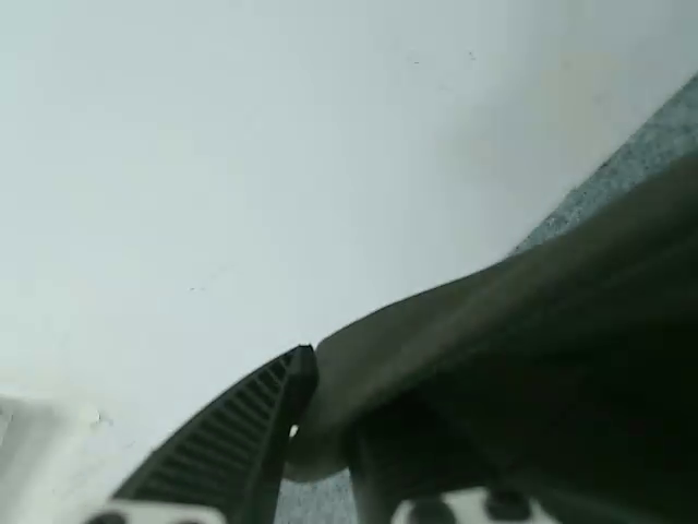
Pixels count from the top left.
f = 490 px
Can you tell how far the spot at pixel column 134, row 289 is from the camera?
about 31.5 cm

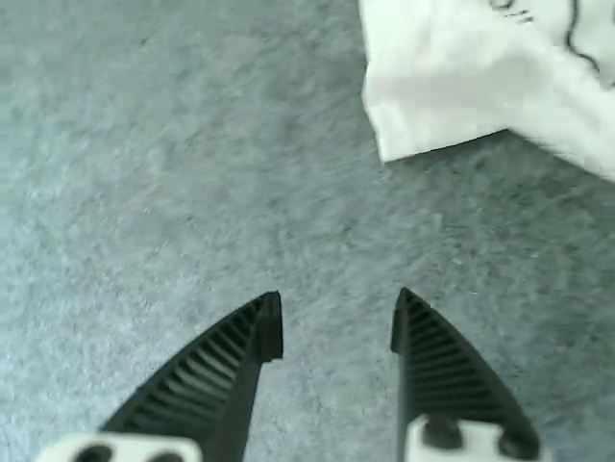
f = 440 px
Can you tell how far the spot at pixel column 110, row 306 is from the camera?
about 24.4 cm

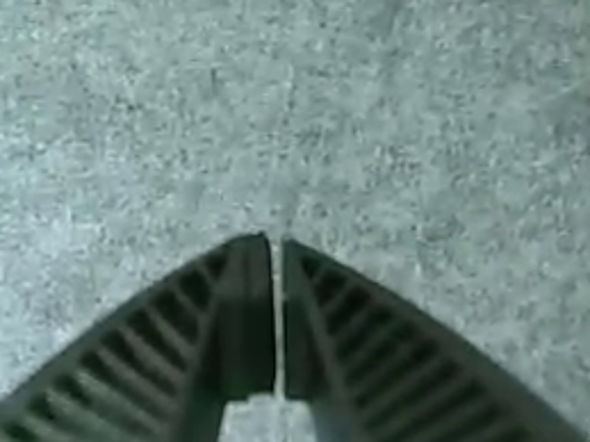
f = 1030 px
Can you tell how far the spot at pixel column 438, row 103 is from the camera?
about 22.8 cm

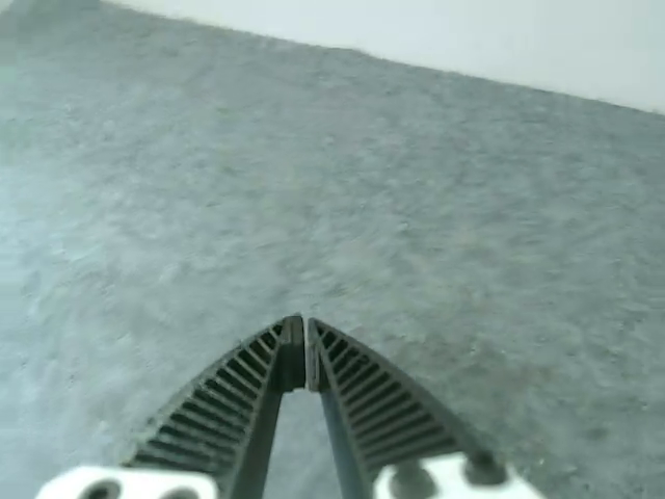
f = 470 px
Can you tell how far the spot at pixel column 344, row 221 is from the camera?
about 32.8 cm

